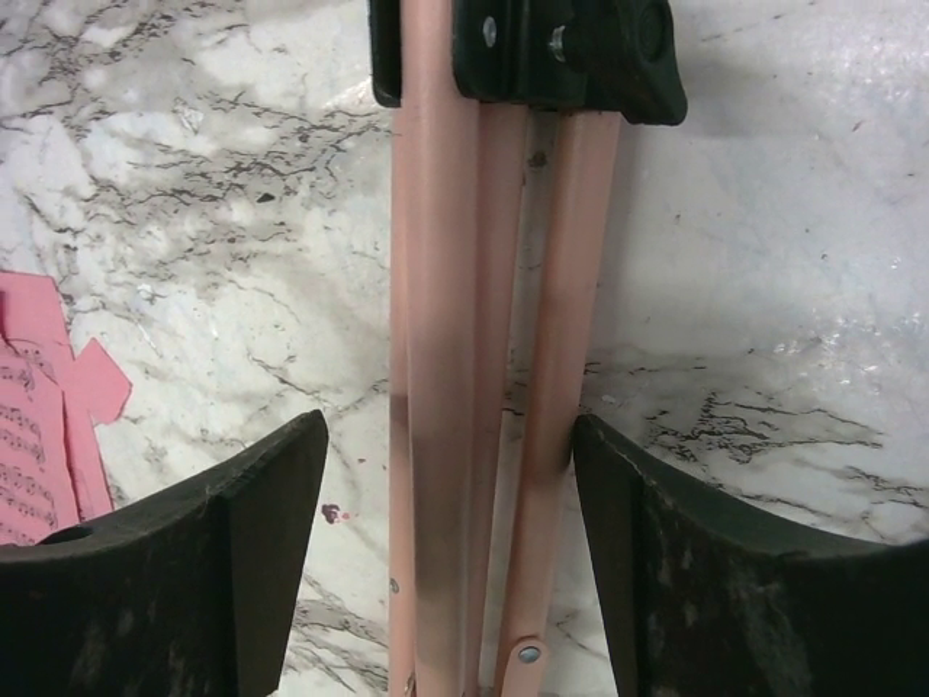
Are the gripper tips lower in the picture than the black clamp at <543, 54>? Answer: Yes.
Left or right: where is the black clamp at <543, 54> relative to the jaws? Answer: Right.
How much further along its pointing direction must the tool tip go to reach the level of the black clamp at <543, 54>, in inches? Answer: 0.8 in.
